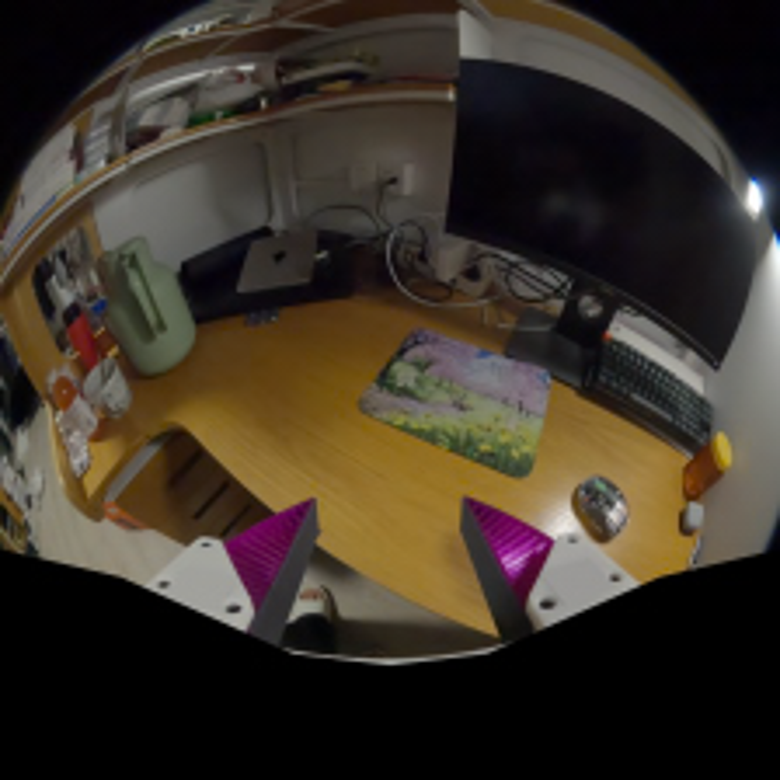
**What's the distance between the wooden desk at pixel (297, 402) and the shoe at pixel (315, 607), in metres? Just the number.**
0.770

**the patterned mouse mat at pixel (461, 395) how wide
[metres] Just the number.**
0.269

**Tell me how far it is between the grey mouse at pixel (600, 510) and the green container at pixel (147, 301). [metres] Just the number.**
0.716

